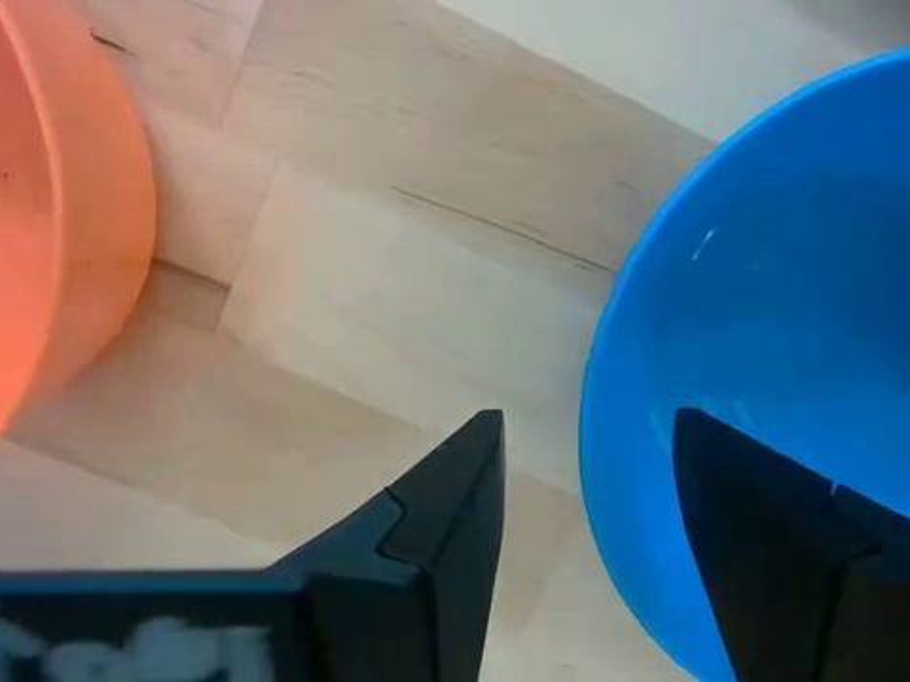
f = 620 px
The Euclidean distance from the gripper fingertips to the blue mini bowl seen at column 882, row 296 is 8 centimeters.
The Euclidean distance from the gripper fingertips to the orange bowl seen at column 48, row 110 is 10 centimeters.
